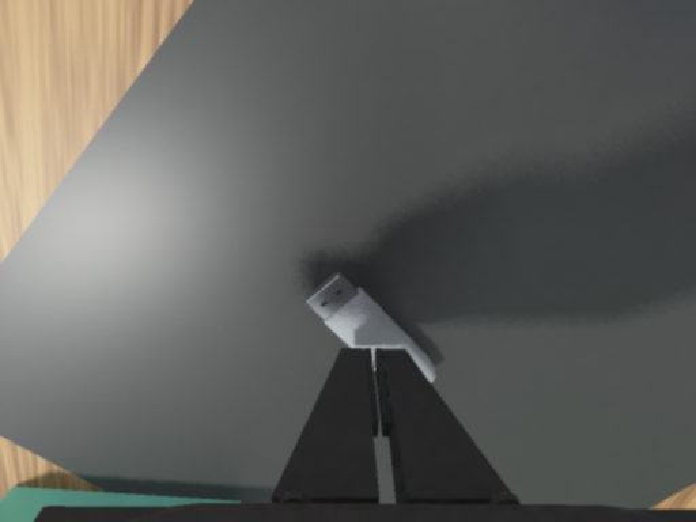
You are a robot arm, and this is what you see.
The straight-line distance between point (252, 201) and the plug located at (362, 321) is 0.050 metres.
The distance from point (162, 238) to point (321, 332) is 0.059 metres.
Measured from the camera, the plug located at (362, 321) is 0.126 metres away.
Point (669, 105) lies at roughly 0.111 metres from the camera.
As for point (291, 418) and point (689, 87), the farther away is point (291, 418).
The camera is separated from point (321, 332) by 0.137 metres.
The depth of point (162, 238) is 0.122 metres.
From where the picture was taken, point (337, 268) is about 0.127 metres away.
